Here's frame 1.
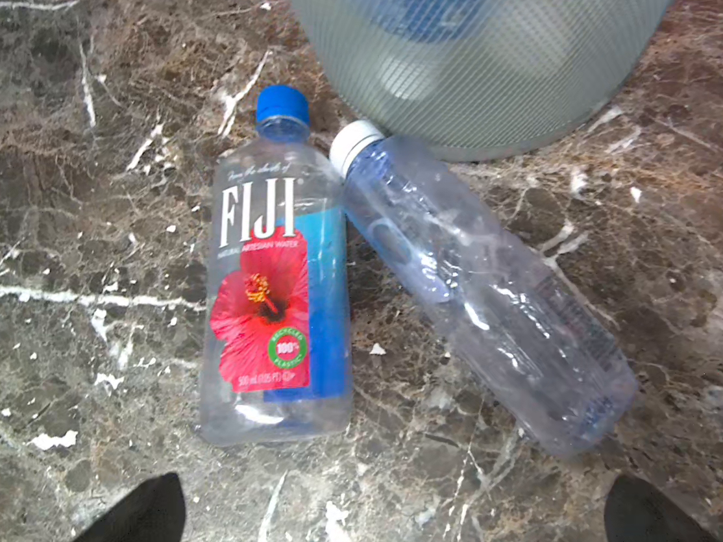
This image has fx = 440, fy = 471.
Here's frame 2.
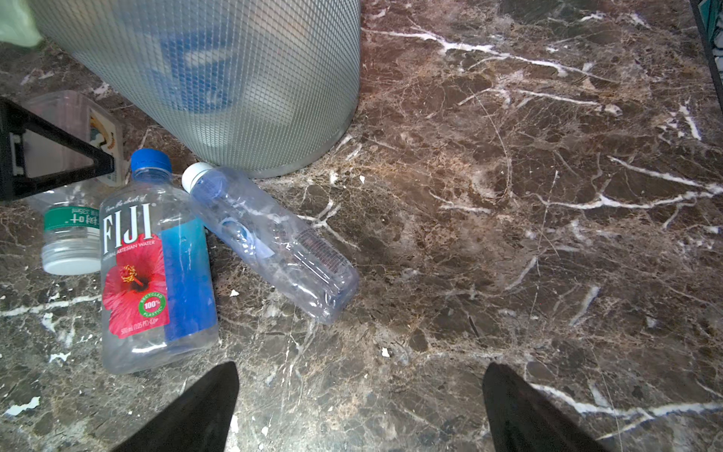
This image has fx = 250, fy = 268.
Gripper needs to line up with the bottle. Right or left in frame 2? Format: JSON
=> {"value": "left"}
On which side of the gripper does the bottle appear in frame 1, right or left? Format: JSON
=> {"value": "right"}
